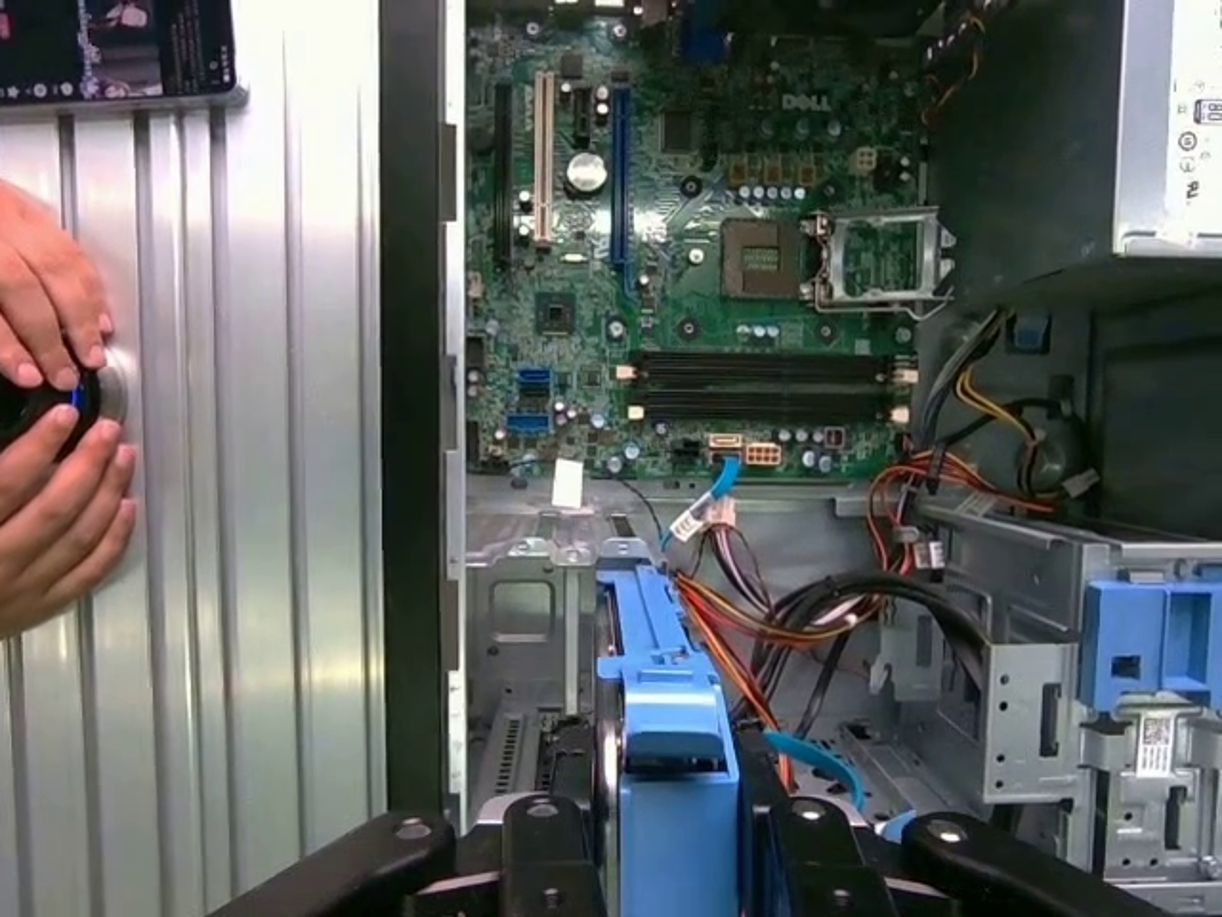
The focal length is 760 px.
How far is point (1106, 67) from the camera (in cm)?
27.3
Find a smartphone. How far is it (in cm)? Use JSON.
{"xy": [69, 52], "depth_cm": 38.7}
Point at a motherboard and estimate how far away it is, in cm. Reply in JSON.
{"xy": [707, 243], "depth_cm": 40.2}
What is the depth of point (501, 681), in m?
0.427
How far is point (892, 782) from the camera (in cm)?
37.2
